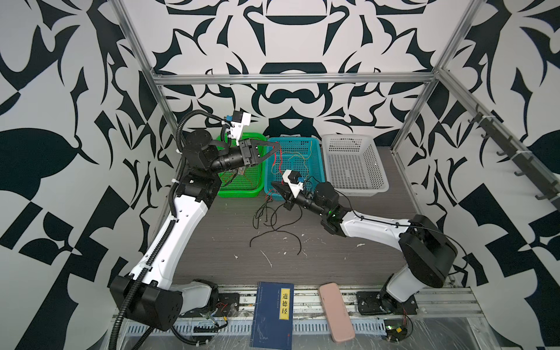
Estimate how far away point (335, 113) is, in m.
1.124
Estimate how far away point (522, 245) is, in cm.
61.7
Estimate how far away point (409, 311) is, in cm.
73.6
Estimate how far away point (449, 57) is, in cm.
88.2
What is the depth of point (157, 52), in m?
0.892
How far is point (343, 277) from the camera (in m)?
0.819
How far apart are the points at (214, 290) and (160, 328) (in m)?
0.275
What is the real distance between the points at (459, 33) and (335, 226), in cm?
85.6
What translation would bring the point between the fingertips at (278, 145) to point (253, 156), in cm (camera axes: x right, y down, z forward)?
-6.3, 3.3, -3.1
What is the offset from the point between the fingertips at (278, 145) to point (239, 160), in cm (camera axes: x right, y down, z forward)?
-9.7, 4.3, -3.8
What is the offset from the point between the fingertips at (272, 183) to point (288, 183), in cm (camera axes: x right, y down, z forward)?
5.2, -0.5, -10.0
